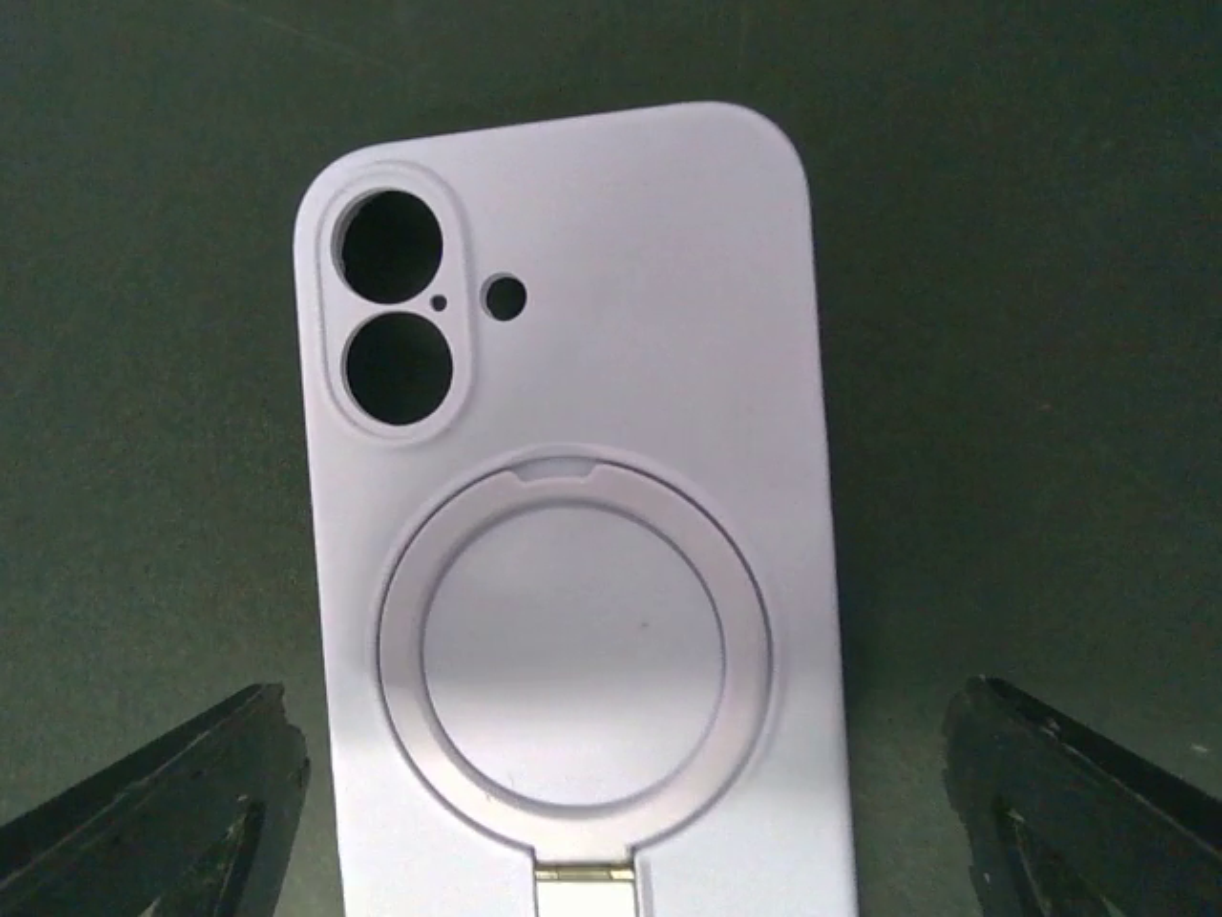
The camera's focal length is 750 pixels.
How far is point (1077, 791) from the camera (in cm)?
6.9
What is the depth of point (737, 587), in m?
0.105
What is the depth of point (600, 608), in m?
0.107
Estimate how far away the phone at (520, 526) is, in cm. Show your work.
Actual size: about 7.6 cm
Endpoints: (315, 541), (829, 505)
Size in the image = sqrt((829 - 315)^2 + (541 - 505)^2) = 515 px
Depth = focal length * actual size / size in the image = 750 * 7.6 / 515 = 11.1 cm
